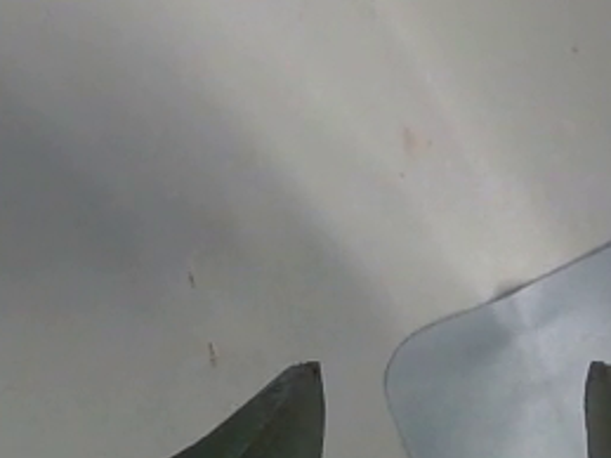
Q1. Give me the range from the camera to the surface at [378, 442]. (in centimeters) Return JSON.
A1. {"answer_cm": 17.4}

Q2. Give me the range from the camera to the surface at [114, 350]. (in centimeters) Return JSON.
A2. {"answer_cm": 17.7}

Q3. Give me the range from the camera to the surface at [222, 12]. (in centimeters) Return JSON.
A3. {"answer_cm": 17.3}

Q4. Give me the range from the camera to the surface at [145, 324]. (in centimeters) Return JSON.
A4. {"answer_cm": 17.6}

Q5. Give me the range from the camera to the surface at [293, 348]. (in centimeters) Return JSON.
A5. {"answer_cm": 17.5}

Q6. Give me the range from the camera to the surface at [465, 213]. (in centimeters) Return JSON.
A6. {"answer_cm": 17.2}

